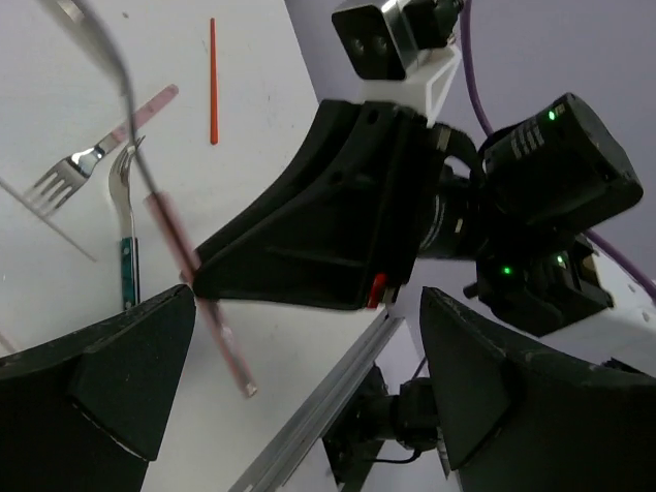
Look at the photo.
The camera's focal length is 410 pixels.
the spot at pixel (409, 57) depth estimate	20.5 centimeters
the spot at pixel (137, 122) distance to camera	39.2 centimeters
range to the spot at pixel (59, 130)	32.4 centimeters
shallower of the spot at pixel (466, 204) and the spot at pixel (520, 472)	the spot at pixel (520, 472)
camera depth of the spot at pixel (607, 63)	60.7 centimeters
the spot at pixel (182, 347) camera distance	13.7 centimeters
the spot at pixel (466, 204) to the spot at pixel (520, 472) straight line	18.1 centimeters
